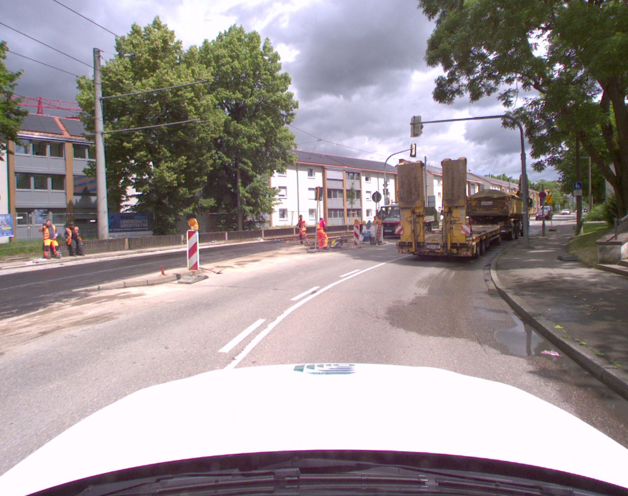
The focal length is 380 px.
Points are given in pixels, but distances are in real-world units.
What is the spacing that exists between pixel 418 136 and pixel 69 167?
26960 mm

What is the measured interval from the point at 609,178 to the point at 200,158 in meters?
23.7

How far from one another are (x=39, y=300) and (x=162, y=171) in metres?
16.4

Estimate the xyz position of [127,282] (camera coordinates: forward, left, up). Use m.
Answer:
(9.01, 4.38, -0.77)

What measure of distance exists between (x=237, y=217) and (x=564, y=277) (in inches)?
1027

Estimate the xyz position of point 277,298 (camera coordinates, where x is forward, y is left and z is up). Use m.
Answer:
(7.60, 0.72, -0.96)

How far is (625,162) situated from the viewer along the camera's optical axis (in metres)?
16.2

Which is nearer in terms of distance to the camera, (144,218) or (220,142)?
(144,218)

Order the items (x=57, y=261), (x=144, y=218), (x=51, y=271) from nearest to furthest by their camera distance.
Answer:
1. (x=51, y=271)
2. (x=57, y=261)
3. (x=144, y=218)

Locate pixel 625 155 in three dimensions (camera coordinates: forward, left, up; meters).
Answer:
(15.89, -13.49, 3.97)

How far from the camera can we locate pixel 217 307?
22.0 feet

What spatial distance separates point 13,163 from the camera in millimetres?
27407

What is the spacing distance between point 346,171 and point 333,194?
4372 millimetres

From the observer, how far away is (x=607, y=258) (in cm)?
940

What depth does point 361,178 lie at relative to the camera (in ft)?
175

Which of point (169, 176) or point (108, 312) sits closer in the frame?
point (108, 312)

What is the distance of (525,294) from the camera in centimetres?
690

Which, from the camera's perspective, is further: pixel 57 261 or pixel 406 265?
pixel 57 261

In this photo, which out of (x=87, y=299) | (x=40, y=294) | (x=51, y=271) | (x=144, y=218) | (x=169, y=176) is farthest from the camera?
(x=144, y=218)

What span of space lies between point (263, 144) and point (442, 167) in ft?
67.7

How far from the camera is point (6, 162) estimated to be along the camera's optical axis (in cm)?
2741

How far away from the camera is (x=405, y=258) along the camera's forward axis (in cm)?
1395

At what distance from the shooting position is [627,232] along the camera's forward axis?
9642 mm
